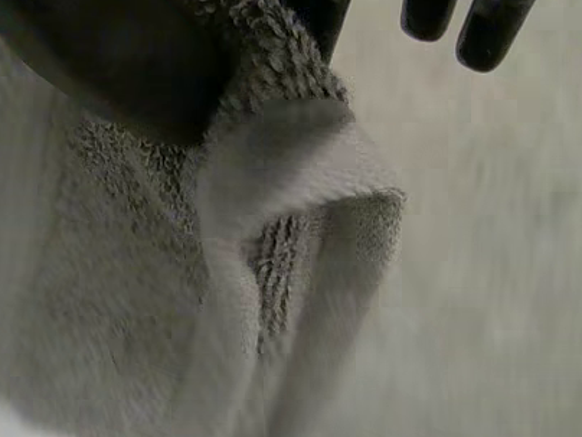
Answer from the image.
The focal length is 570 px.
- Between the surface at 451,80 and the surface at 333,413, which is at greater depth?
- the surface at 333,413
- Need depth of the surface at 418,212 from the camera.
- approx. 0.658 m
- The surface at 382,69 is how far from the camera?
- approx. 0.617 m
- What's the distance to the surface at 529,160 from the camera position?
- approx. 0.609 m
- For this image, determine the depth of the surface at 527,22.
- approx. 0.563 m
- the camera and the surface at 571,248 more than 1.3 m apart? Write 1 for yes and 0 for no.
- 0
